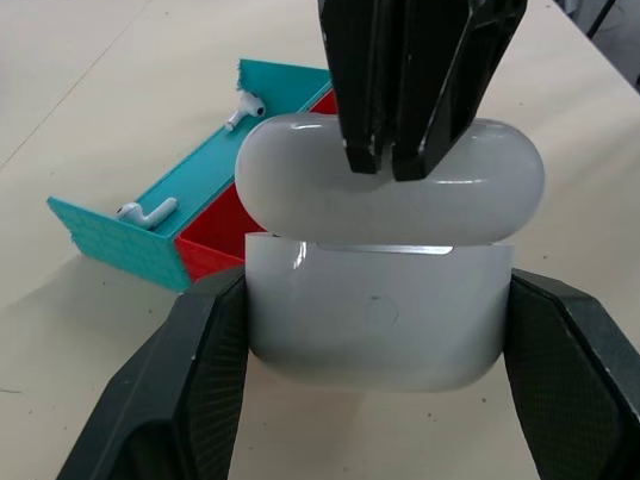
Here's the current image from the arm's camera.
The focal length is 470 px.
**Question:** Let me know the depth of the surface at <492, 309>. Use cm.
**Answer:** About 8.5 cm

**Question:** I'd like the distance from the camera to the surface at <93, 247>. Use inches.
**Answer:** About 11.0 in

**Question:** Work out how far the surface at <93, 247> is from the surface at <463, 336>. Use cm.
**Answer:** About 25.2 cm

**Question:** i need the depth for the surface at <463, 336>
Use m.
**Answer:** About 0.082 m

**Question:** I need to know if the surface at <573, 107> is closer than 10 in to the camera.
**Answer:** No

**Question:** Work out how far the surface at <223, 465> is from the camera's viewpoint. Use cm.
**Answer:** About 7.3 cm

